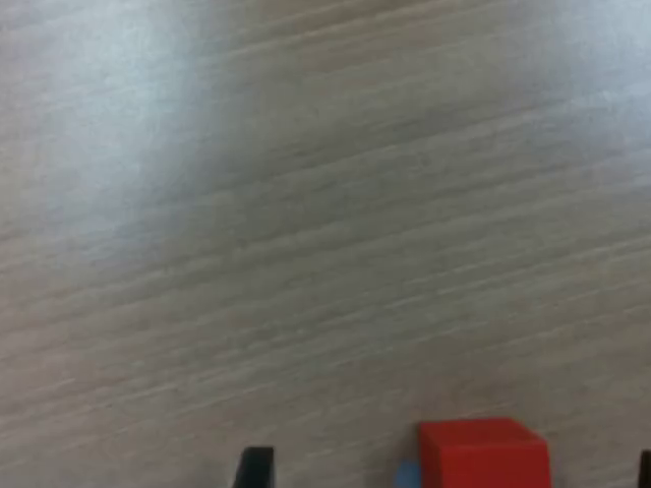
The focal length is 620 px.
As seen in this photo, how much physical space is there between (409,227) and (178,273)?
6.5 centimetres

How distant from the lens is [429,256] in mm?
173

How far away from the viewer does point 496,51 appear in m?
0.175

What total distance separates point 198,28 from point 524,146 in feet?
0.316

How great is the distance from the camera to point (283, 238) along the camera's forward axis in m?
0.172

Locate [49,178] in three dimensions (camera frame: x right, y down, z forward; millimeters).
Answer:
(-75, -19, 172)

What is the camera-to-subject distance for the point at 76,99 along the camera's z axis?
0.173 metres

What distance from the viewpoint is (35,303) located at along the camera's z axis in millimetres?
171

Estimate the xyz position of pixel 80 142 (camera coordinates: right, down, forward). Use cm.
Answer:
(-6.7, -2.8, 17.3)

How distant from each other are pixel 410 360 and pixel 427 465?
1.07 inches

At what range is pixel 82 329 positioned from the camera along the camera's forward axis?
0.559ft

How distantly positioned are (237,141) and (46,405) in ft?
0.289

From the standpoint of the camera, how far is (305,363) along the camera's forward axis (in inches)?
6.72

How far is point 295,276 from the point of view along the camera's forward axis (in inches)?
6.76

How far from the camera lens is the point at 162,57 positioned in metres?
0.174

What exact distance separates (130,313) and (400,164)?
3.34 inches

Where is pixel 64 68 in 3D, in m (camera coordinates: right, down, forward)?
(-0.072, -0.049, 0.173)

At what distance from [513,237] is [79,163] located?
0.398 feet
